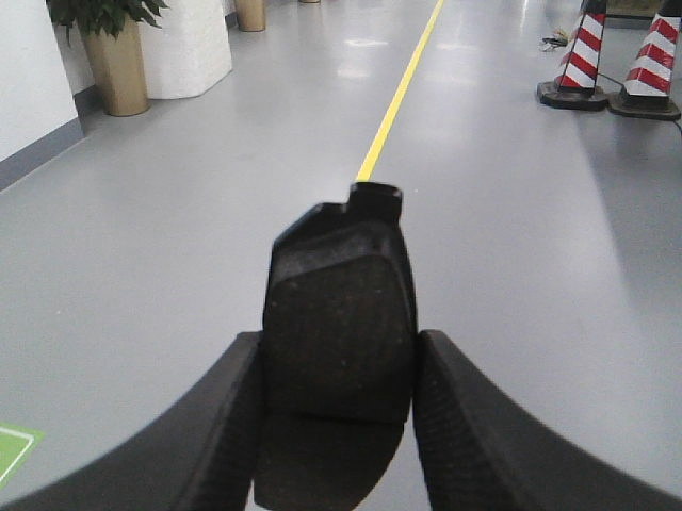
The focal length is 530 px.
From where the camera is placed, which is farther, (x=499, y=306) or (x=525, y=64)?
(x=525, y=64)

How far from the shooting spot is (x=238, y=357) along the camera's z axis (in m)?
0.116

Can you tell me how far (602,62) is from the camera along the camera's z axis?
12.462 ft

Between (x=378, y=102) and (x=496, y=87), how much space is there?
80.9cm

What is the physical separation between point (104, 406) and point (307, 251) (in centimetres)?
140.3

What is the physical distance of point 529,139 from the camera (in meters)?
2.690

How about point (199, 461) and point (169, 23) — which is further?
point (169, 23)

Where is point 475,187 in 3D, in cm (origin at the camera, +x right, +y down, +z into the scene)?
(58.4, -22.3, 227.1)

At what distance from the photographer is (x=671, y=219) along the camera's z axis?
2.069m

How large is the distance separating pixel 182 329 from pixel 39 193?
45.56 inches

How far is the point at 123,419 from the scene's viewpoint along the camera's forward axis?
1.295 meters

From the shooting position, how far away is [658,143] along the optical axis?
2.660 m

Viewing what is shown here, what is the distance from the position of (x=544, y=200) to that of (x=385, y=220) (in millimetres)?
2231

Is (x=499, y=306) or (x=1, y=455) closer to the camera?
(x=1, y=455)

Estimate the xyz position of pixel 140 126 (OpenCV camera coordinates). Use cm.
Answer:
(-107.0, -60.9, 283.7)

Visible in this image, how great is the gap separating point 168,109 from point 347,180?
1.356m

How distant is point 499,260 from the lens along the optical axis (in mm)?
1841

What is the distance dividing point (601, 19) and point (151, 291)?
2.701 metres

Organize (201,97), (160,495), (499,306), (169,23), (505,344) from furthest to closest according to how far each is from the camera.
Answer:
(201,97) > (169,23) > (499,306) > (505,344) > (160,495)

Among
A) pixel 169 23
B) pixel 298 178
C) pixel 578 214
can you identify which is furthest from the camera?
pixel 169 23

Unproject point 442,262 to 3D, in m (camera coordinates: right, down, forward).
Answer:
(0.356, 0.080, 1.828)

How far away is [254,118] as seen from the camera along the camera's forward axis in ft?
9.578

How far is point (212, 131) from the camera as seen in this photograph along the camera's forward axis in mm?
2771
